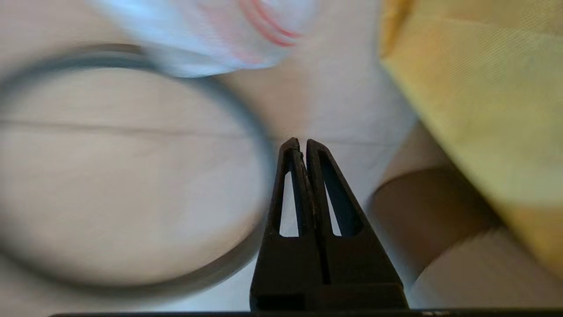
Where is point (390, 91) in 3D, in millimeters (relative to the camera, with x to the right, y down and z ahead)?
(94, -58, 247)

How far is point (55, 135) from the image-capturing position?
21.7cm

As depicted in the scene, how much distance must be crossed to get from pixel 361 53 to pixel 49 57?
8.82 inches

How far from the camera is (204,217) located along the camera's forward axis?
0.296 m

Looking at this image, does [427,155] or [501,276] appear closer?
[501,276]

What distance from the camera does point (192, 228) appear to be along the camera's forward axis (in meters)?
0.299

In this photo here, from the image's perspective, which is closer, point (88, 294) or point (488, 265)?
point (488, 265)

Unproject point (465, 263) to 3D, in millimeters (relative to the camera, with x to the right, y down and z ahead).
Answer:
(134, 77, 205)

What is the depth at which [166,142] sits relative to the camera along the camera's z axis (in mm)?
245

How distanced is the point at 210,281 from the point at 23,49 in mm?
277

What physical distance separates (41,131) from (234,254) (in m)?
0.216

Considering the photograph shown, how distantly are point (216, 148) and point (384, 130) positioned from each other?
15.8 cm

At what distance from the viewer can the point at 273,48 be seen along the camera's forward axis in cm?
20.3

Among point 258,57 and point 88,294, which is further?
point 88,294

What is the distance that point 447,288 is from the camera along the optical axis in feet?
0.653

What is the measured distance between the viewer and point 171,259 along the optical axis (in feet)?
1.022

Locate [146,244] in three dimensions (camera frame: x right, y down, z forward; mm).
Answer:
(-144, 90, 293)

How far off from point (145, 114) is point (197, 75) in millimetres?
54

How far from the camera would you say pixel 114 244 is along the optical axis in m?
0.282

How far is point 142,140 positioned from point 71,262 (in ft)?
0.512

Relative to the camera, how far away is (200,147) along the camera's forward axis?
0.254m
